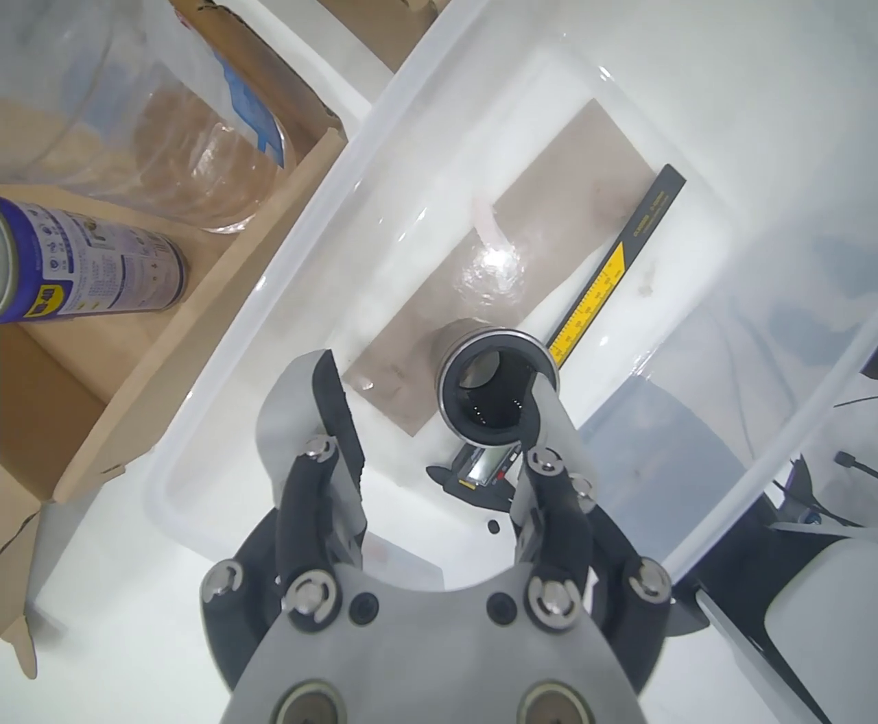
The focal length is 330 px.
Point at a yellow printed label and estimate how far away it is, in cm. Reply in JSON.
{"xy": [590, 305], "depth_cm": 19.1}
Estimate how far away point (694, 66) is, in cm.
17.1
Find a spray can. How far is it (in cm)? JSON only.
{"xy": [86, 257], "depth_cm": 11.7}
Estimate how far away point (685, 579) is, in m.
0.68
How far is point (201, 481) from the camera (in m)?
0.21
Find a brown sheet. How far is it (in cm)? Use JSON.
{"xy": [584, 187], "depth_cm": 18.4}
